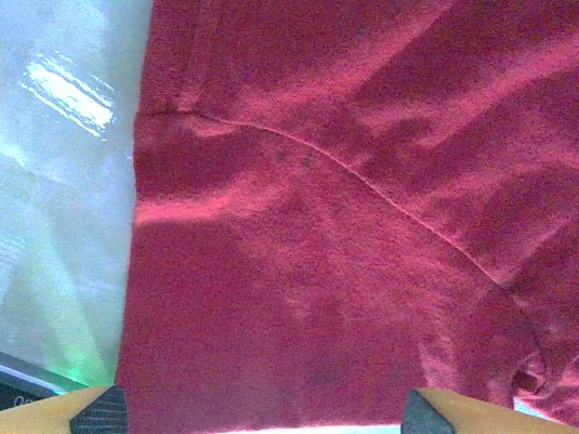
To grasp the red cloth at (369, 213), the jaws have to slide right.
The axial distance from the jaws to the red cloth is 3 inches.
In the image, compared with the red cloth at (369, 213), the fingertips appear lower.
